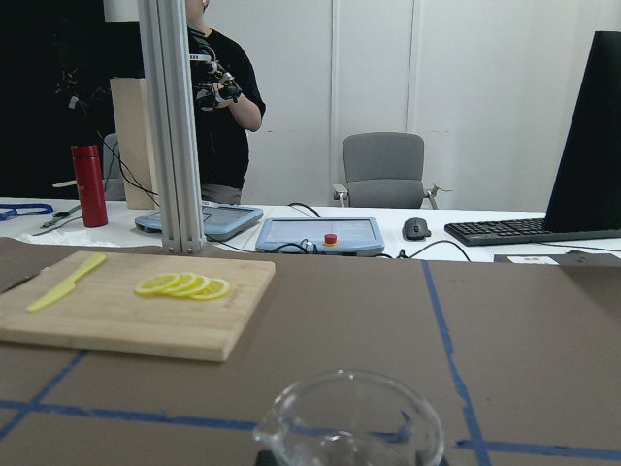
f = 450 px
* **distance from camera to point x=575, y=129 (meters):** 0.69
* **farther one between point x=316, y=443 and point x=399, y=121:** point x=399, y=121
* **real distance point x=271, y=33 to point x=574, y=22 (meters):** 1.57
